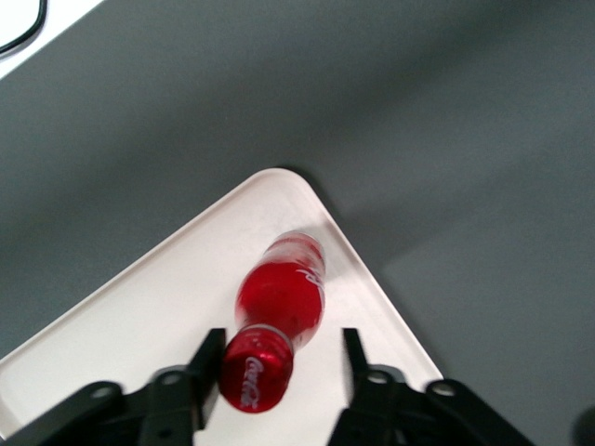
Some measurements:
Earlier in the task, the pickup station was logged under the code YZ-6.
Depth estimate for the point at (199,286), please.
Approx. 31.3 centimeters
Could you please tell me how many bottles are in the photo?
One bottle.
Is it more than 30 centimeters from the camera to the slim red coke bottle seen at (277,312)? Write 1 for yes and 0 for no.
0
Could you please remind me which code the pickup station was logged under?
YZ-6.
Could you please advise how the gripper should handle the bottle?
Close the jaws gently around its sides so that it isn't crushed and doesn't roll away.
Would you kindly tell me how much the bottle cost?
The photo can't show its price.
